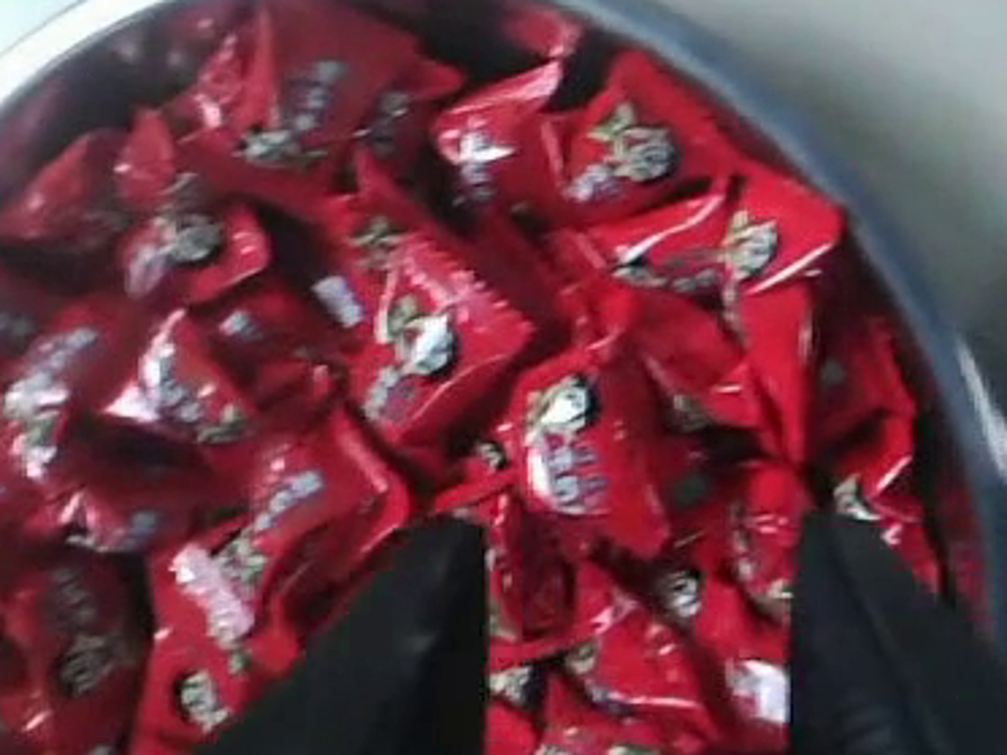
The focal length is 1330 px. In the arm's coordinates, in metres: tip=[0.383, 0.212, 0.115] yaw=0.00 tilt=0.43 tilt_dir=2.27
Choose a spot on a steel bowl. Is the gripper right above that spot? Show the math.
Steel bowl: at (47, 87)
Going straight down, the gripper lands at: (816, 428)
Gap right in the picture ≈ -0.146 m
Gap up in the picture ≈ 0.057 m
Picture right, in the arm's axes = (cos(yaw), sin(yaw)) = (cos(0.00), sin(0.00)) = (1.000, 0.000)
Picture up, in the arm's axes = (-sin(yaw), cos(yaw)) = (0.000, 1.000)
Move = gap right × picture right + gap up × picture up = -0.146 × (1.000, 0.000) + 0.057 × (0.000, 1.000) = (-0.146, 0.057) m
Goal = tip + move = (0.383, 0.212) + (-0.146, 0.057) = (0.237, 0.269) m
Distance to move = √((-0.146)² + 0.057²) = 0.157 m
Lined up (within 0.02 m)? 0.157 ≥ 0.02, so no
